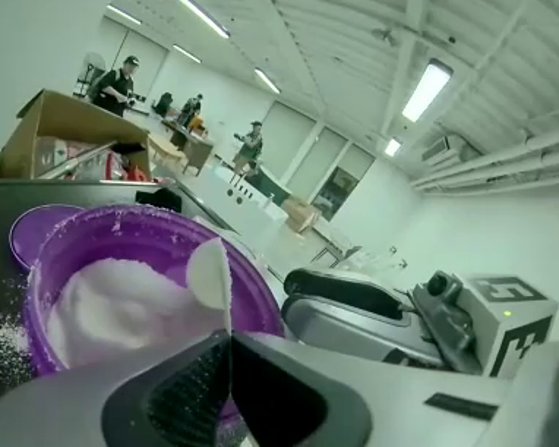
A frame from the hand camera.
> Depth estimate for the spot at (141, 198), please. (Unit: millimeters) Just the number.
438
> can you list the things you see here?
there's a purple bowl of white powder, a white scoop-like piece, black gripper fingers, an open cardboard box, a grey and black machine, a white box with black markings, and a few people in the background.
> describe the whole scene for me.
a gripper with black fingers is holding a pale scoop-like piece over a purple bowl of white powder. an open cardboard box and a grey and black device are nearby. behind them is a big bright room with ceiling lights, tables and a few people standing around.
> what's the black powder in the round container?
the powder in the container is actually white, not black.
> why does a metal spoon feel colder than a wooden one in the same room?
metal conducts heat away from your hand faster than wood does, so it feels colder even at the same temperature.
